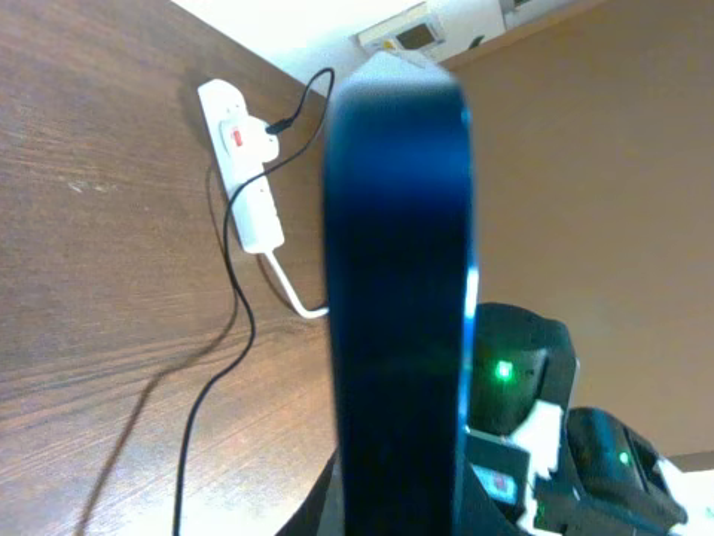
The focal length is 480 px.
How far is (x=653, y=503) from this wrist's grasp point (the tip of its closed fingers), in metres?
0.253

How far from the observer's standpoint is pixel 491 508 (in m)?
0.058

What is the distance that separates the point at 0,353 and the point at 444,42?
77.8cm

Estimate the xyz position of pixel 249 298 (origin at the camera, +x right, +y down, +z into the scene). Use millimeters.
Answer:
(-118, 34, 553)

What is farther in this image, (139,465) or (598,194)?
(598,194)

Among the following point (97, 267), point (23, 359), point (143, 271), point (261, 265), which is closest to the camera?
point (23, 359)

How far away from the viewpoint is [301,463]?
21.66 inches

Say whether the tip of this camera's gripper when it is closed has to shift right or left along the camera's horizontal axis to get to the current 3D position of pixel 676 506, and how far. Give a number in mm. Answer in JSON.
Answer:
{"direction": "right", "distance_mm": 181}

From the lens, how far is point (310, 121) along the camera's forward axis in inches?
33.41

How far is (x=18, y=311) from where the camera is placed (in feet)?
1.084

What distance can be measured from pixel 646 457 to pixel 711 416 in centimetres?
60.6

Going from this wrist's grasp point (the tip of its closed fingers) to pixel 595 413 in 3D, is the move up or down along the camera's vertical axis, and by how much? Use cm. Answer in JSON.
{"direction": "down", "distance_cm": 6.7}

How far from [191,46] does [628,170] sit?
0.702 meters

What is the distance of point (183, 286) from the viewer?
0.468 meters

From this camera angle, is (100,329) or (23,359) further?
(100,329)

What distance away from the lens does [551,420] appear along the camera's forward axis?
0.689 feet

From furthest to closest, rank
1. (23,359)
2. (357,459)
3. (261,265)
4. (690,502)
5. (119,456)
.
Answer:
(261,265) → (119,456) → (23,359) → (690,502) → (357,459)

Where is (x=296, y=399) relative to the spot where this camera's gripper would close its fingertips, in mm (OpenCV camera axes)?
(-77, 121, 482)

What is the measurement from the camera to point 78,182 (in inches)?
15.74

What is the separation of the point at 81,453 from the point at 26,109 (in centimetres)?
25.1

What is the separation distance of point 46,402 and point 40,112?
0.711ft

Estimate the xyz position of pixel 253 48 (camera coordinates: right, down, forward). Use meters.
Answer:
(-0.150, -0.324, 0.728)

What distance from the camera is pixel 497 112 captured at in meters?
0.889

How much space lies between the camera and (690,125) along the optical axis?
753 millimetres

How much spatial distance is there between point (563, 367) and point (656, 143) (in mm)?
700

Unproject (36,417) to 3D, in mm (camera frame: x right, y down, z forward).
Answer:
(-200, 94, 321)

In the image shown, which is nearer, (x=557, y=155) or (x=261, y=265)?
(x=261, y=265)
